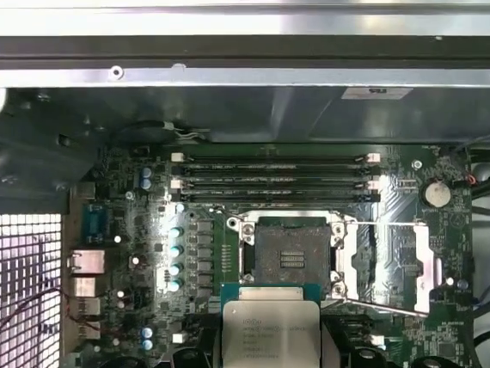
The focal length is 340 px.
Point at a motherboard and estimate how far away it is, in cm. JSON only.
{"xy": [132, 237], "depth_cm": 27.1}
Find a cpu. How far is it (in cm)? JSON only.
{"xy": [271, 340], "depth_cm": 14.5}
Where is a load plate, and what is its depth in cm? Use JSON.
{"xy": [424, 280], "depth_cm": 22.0}
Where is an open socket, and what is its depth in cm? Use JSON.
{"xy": [288, 257], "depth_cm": 26.7}
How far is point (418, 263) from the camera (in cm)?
22.4
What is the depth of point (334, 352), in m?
0.12
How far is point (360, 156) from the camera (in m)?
0.27
